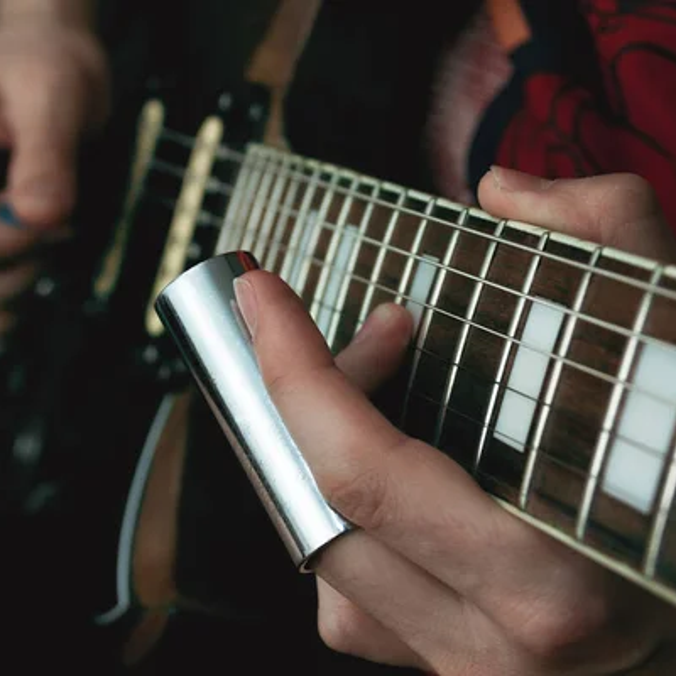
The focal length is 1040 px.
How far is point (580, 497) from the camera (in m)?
0.234
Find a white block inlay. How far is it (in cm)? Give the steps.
Pixel: (648, 425)
Endpoints: (626, 502), (670, 347)
Apparent size = √((670 - 626)² + (502 - 347)²) = 161 px
Physical size ≈ 3.5 cm
Distance from the camera = focal length · physical size / apparent size = 1040 · 3.5 / 161 = 22.6 cm
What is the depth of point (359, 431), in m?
0.248
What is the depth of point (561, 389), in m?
0.241
